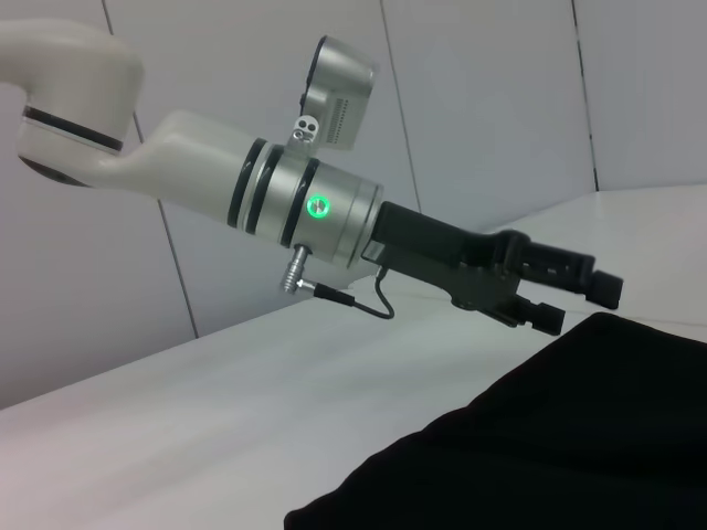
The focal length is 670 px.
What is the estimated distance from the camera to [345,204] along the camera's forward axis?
16.24 inches

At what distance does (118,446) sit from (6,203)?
0.37 metres

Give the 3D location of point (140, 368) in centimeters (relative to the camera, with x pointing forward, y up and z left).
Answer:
(74.7, -11.3, 24.4)

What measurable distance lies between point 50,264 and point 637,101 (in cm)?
93.9

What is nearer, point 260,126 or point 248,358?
point 248,358

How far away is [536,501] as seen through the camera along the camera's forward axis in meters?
0.34

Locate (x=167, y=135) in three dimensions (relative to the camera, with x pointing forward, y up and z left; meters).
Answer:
(0.403, 0.079, 0.116)

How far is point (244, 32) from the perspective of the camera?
87.4cm

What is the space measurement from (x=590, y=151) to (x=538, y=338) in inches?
30.26

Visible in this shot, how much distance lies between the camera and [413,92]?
102.2 cm

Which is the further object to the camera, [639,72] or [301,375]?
[639,72]

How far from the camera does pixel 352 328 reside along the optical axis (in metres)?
0.72

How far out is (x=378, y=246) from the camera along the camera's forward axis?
0.42 m

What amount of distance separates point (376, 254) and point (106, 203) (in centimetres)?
49.7

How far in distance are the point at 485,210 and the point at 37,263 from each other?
2.237 feet

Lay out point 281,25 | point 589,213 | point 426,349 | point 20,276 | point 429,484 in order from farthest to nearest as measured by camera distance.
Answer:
point 589,213
point 281,25
point 20,276
point 426,349
point 429,484

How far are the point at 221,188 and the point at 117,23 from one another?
499 mm

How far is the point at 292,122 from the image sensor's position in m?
0.92

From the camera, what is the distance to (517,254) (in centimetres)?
40.3

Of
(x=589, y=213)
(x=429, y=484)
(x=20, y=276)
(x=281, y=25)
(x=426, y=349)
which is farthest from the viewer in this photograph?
(x=589, y=213)

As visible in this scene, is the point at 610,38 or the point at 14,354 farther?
the point at 610,38

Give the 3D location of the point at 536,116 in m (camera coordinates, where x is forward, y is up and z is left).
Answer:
(1.159, 0.259, -0.303)

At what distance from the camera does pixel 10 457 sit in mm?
560
